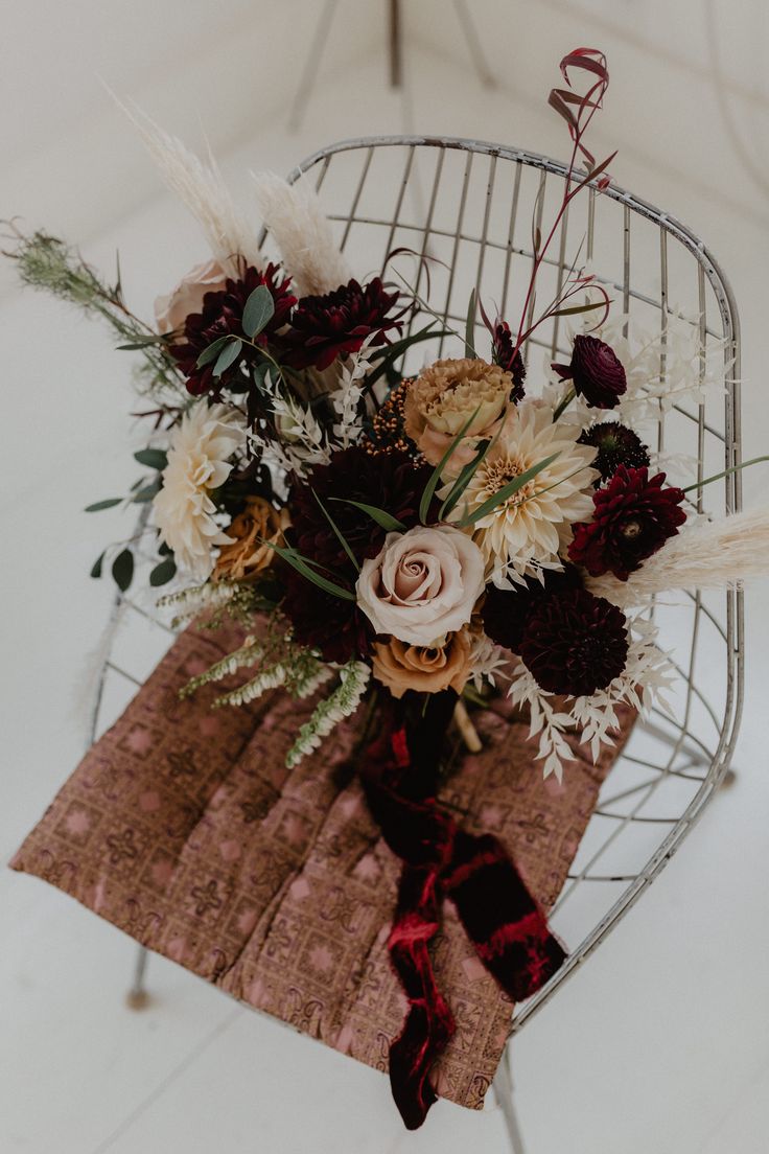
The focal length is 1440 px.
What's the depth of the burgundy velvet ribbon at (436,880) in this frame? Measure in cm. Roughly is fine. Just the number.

98

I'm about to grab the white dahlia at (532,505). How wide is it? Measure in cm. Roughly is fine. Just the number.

10

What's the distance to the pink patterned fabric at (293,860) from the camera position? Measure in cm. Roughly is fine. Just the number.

102

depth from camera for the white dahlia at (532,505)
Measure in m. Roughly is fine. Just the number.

0.78

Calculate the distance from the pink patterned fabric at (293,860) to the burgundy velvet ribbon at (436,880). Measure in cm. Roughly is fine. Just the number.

11

